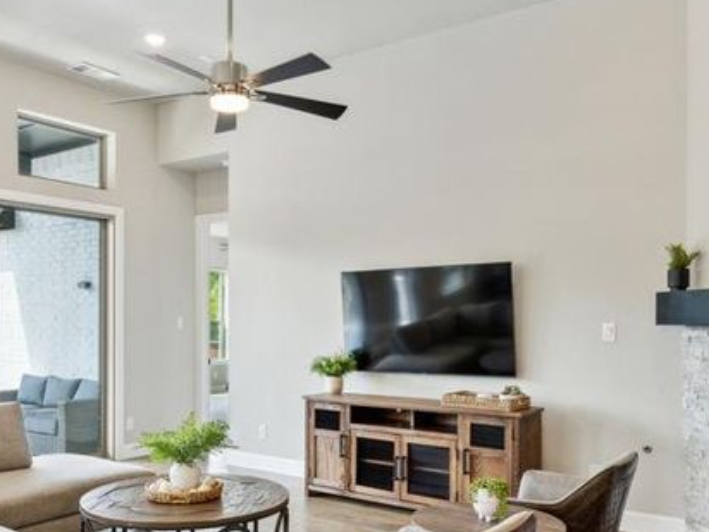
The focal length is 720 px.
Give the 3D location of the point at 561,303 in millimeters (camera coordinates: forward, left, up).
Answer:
(5154, -1423, -276)

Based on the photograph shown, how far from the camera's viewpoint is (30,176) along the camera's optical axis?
20.6 ft

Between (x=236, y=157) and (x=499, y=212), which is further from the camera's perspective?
(x=236, y=157)

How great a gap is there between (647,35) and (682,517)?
310 cm

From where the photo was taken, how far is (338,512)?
205 inches

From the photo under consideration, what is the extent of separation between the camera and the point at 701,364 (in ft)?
14.9

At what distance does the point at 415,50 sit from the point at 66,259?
365cm

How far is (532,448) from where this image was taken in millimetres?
4989

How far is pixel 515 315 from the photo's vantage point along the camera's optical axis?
17.5 ft

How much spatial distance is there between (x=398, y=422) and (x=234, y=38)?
3219 millimetres

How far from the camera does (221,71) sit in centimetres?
362

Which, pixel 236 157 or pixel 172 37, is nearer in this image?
pixel 172 37

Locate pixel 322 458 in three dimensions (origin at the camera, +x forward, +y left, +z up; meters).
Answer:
(5.67, 0.27, -1.54)

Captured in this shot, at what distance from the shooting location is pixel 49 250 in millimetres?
6473

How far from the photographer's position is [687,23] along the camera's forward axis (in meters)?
4.82

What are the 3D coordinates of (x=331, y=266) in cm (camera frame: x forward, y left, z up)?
(628, 22, -1)

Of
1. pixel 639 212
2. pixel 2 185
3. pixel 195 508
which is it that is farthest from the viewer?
pixel 2 185

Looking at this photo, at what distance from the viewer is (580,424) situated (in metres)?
5.01

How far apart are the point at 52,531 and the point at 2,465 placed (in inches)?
25.7

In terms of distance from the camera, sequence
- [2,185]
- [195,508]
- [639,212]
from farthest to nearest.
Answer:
[2,185] → [639,212] → [195,508]

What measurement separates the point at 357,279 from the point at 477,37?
207 cm

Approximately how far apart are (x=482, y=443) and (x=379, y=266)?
5.69 feet
